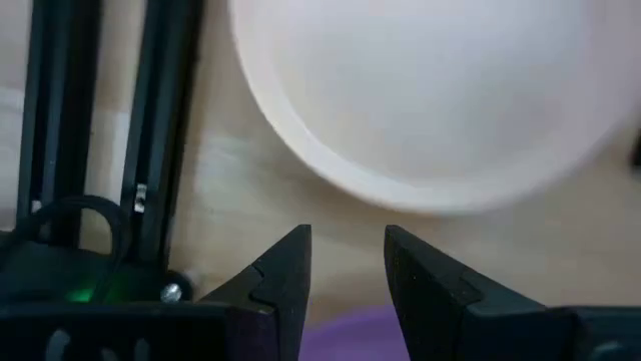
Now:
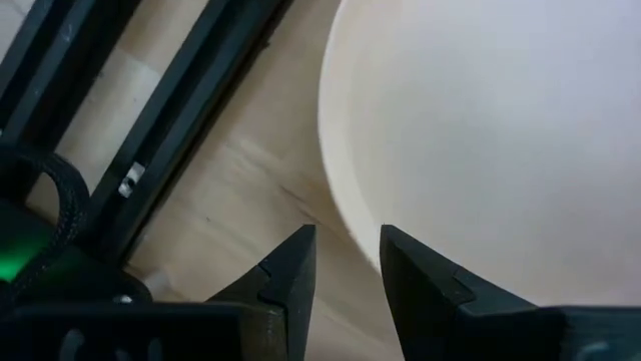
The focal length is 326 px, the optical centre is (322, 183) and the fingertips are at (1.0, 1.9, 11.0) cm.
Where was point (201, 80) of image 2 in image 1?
[159, 105]
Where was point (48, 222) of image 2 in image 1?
[99, 254]
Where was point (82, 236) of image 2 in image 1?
[124, 253]
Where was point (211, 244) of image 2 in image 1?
[224, 228]
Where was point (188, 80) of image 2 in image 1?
[151, 109]
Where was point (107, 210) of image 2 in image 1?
[133, 226]
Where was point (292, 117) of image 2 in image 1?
[242, 105]
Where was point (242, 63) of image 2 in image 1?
[185, 81]
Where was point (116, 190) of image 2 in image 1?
[133, 210]
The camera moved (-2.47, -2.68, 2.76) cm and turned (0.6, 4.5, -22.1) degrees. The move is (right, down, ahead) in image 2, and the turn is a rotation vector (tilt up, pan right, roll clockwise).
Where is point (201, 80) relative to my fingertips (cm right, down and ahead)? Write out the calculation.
Same point in image 1: (159, 105)
Lens distortion: small
With the camera's turn undone = (159, 105) rotated by (-0.6, -4.5, 22.1) degrees = (170, 43)
Disparity in y = 43 − 80 = -37 px
Pixels from centre = 43 − 183 = -140 px
Depth = (focal length × move down − pixels from centre × move ahead) ÷ disparity = (326 × (-2.68) − (-140) × 2.76) ÷ (-37) = (-873.68 − (-386.4)) ÷ (-37) = -487.28 ÷ (-37) = 13.2 cm
Right of the camera = (x − centre x) × depth ÷ focal length = (201 − 322) × 13.2 ÷ 326 = -4.9 cm
Down from the camera = (y − centre y) × depth ÷ focal length = (80 − 183) × 13.2 ÷ 326 = -4.2 cm
Offset = (right, down, depth) − fingertips = (-4.9, -4.2, 13.2) − (1.0, 1.9, 11.0) = (-5.9, -6.1, 2.2) cm
Between the fingers? no
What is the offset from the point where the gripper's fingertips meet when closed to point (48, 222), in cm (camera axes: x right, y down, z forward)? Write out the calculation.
Same point in image 1: (99, 254)
Lens distortion: small
With the camera's turn undone = (99, 254) rotated by (-0.6, -4.5, 22.1) degrees = (47, 162)
Disparity in y = 162 − 222 = -60 px
Pixels from centre = 162 − 183 = -21 px
Depth = (focal length × move down − pixels from centre × move ahead) ÷ disparity = (326 × (-2.68) − (-21) × 2.76) ÷ (-60) = (-873.68 − (-57.96)) ÷ (-60) = -815.72 ÷ (-60) = 13.6 cm
Right of the camera ≈ -11.6 cm
Down from the camera ≈ 1.6 cm
Offset = (right, down, depth) − fingertips = (-11.6, 1.6, 13.6) − (1.0, 1.9, 11.0) = (-12.6, -0.3, 2.6) cm
Between the fingers? no
